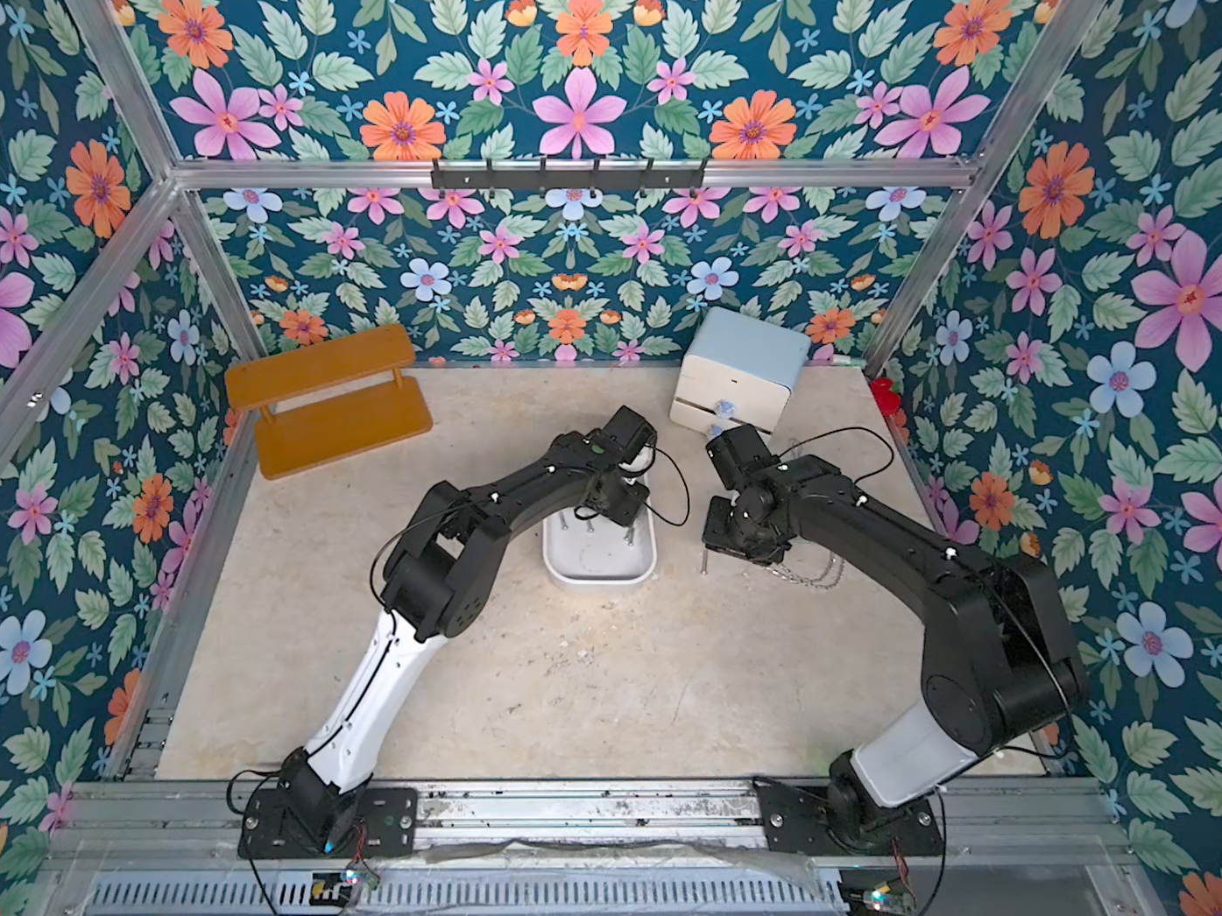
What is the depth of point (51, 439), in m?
0.75
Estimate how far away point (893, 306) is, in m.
1.15
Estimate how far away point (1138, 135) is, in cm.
72.4
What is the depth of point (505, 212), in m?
1.02
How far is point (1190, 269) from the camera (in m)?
0.67
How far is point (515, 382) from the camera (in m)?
1.21
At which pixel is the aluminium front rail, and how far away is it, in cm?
(1048, 844), 74.9 cm
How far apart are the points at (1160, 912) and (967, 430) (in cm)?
60.6
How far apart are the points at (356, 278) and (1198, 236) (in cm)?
108.8
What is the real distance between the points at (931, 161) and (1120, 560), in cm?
58.7
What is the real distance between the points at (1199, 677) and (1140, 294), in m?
0.41
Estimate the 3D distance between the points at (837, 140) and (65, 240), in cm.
103.7
